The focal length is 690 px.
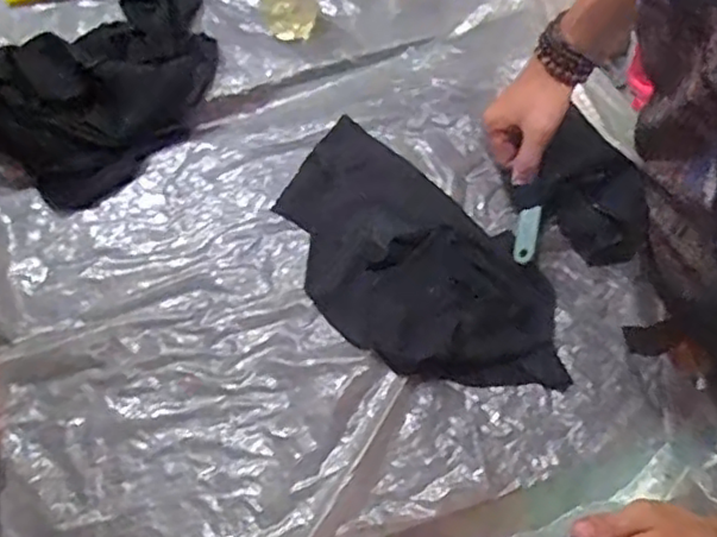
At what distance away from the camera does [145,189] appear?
74.5 cm

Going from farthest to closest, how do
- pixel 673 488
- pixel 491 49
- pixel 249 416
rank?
pixel 491 49 > pixel 249 416 > pixel 673 488

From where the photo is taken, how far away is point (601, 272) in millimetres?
651

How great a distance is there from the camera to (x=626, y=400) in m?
0.593

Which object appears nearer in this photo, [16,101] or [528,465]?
[528,465]

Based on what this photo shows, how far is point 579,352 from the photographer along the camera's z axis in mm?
615

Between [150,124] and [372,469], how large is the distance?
1.478 feet

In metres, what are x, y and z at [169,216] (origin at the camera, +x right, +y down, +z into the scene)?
(-0.196, -0.054, 0.723)

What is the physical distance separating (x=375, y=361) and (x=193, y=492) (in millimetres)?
190

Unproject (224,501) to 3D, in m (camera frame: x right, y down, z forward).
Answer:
(-0.112, 0.196, 0.583)

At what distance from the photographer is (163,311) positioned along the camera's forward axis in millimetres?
670

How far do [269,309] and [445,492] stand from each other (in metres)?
0.234

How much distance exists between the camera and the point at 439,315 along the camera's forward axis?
63.3 cm

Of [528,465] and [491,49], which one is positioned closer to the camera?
[528,465]

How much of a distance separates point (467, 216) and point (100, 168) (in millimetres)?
397

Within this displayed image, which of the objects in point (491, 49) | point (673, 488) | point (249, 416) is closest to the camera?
point (673, 488)

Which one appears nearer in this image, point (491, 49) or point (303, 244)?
point (303, 244)

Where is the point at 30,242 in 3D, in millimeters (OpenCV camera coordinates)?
(-338, -26, 723)

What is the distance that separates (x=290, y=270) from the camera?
67.7cm

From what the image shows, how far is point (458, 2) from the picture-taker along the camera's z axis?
2.714ft

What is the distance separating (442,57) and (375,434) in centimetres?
44.1

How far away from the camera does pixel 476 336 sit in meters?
0.618

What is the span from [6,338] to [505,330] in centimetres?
46.9
